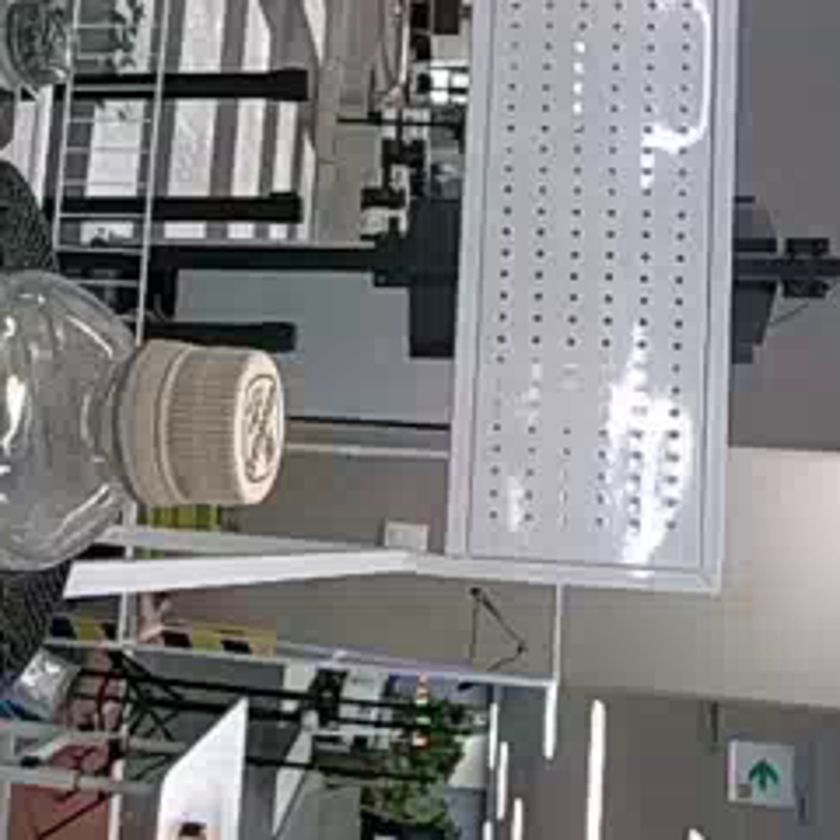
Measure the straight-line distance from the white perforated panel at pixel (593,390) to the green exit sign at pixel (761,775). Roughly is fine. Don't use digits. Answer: Two thousand nine hundred fifty millimetres
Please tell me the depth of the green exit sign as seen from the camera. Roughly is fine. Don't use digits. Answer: Two thousand seven hundred sixty-nine millimetres
